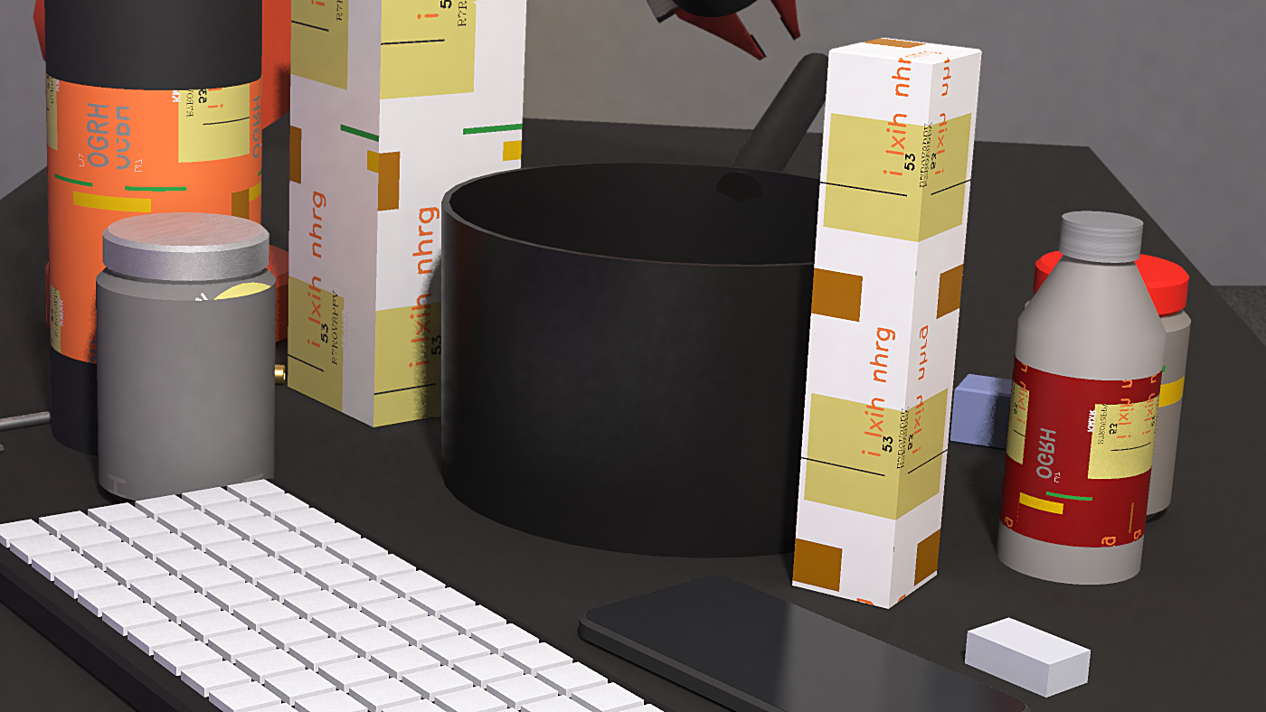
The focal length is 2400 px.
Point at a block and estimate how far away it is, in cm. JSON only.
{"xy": [1027, 657], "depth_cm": 80.3}
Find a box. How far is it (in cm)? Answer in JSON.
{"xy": [884, 317], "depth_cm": 84.5}
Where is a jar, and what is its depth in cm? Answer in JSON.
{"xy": [184, 355], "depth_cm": 91.0}
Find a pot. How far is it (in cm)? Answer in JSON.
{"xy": [636, 348], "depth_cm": 89.1}
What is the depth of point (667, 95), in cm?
439.0
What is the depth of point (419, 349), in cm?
105.7
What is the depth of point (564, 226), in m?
1.06
